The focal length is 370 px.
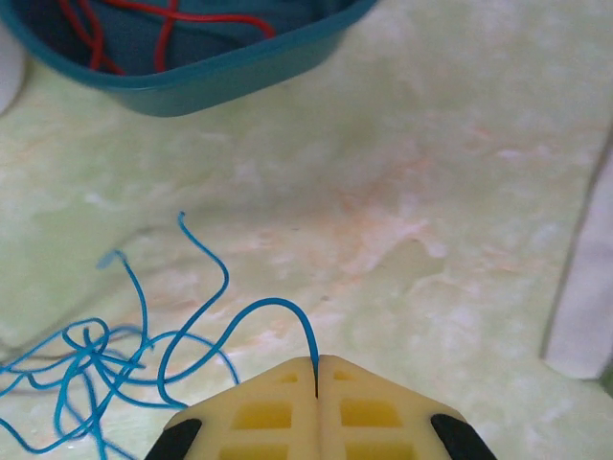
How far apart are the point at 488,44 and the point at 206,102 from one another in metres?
0.178

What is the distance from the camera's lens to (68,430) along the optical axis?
0.612 ft

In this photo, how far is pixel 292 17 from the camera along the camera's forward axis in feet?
0.689

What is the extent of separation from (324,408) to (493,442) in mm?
207

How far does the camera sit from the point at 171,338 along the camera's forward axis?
196 millimetres

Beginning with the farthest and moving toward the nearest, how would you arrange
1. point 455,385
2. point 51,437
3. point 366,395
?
1. point 455,385
2. point 51,437
3. point 366,395

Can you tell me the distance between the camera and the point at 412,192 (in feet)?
0.719

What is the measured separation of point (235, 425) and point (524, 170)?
9.15 inches

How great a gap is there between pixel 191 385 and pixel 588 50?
0.319 m

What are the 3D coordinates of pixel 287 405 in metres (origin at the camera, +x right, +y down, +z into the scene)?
(-0.004, 0.033, 0.070)

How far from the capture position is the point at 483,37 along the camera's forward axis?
0.759 feet

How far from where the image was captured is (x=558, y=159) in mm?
234

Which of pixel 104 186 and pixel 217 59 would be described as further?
pixel 104 186

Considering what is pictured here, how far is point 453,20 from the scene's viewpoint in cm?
22.9

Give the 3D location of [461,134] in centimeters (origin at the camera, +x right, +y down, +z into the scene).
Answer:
(9.2, -5.8, 22.6)

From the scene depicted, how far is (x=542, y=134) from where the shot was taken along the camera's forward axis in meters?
0.233

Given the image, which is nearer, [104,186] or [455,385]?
[104,186]
